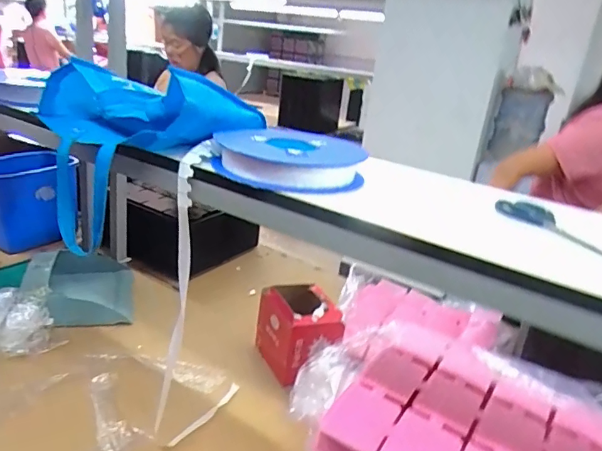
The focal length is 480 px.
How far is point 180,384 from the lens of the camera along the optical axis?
923 mm

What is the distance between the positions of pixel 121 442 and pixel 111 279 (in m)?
0.573

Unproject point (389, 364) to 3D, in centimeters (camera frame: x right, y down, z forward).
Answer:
(13.1, 20.6, 71.3)

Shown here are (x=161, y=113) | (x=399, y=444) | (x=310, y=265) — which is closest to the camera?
(x=399, y=444)

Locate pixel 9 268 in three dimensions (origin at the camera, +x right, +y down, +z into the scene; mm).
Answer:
(-759, 112, 1261)

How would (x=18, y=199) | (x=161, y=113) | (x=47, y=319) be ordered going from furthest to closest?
(x=18, y=199) → (x=47, y=319) → (x=161, y=113)

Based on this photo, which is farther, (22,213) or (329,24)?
(329,24)

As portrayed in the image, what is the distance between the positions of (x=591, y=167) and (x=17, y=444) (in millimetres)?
1375

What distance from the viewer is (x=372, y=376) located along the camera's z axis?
2.235 feet

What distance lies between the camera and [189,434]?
2.671ft

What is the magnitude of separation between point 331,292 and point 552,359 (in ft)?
2.371

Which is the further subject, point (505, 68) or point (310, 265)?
point (505, 68)

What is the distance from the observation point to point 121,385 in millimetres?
892

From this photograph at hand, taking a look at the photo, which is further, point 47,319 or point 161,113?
point 47,319

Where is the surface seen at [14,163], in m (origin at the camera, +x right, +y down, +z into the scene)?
(-0.740, -0.160, 1.250)

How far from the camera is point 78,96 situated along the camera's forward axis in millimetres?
754

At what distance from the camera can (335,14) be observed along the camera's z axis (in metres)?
2.386

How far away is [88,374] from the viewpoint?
2.939ft

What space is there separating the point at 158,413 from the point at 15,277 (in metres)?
0.720

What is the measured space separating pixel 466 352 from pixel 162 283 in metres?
0.807

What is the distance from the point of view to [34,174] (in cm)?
121.0

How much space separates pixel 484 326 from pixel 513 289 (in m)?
0.714

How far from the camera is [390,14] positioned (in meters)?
2.249
